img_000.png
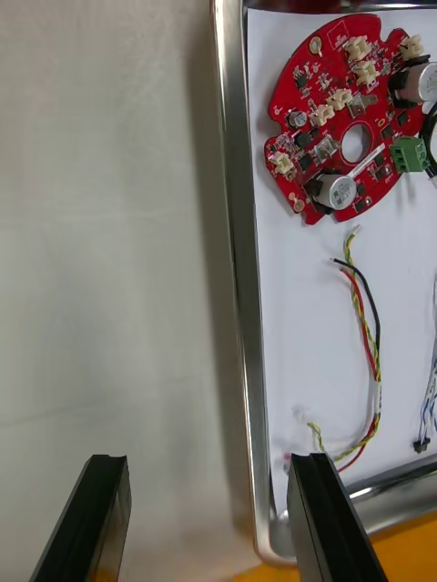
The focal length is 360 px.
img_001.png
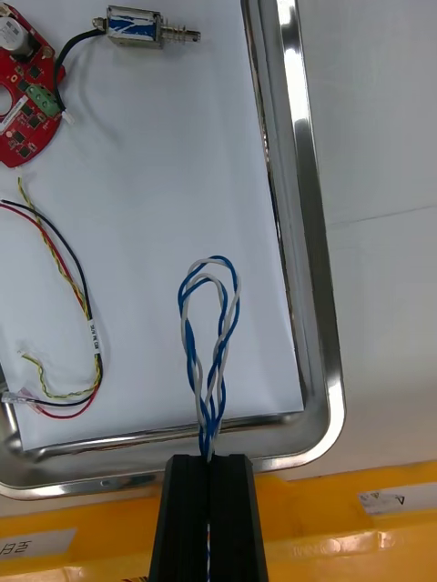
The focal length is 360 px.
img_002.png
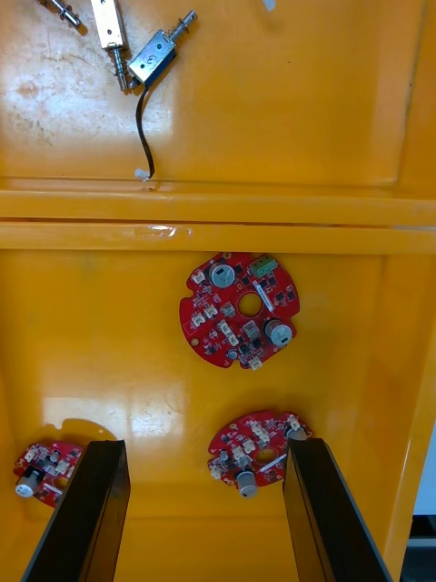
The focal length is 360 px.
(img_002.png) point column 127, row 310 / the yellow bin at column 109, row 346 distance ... 0.034 m.
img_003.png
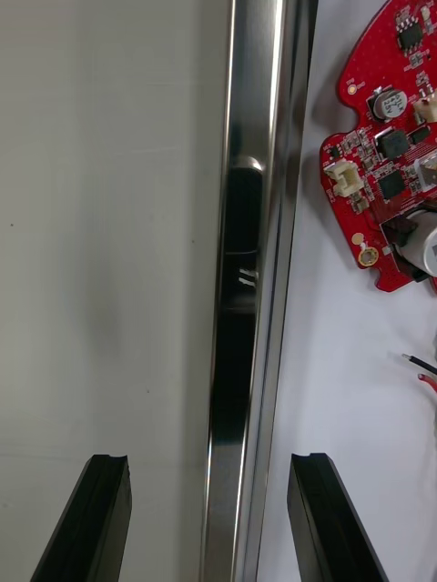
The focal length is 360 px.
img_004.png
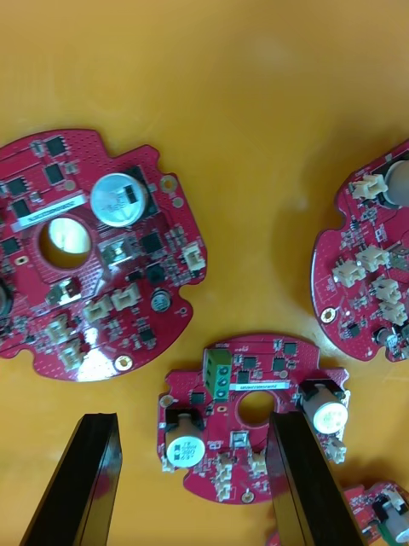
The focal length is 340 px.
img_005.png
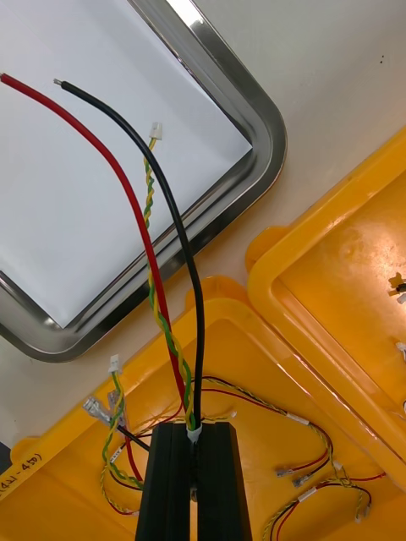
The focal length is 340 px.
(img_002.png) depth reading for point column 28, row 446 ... 0.309 m.
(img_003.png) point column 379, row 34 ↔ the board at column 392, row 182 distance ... 0.035 m.
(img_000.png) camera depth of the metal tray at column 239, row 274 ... 0.167 m.
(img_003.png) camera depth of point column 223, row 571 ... 0.113 m.
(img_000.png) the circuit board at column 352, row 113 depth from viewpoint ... 0.170 m.
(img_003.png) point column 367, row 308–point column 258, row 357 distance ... 0.046 m.
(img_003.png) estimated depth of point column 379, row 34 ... 0.084 m.
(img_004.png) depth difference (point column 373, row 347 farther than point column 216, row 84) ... 0.030 m.
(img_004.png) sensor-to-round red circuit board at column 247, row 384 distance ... 0.151 m.
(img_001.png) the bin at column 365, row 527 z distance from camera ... 0.205 m.
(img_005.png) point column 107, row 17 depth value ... 0.215 m.
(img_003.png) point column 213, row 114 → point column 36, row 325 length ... 0.091 m.
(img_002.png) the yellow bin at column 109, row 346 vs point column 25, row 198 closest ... Point column 25, row 198.
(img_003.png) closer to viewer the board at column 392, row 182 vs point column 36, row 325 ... The board at column 392, row 182.
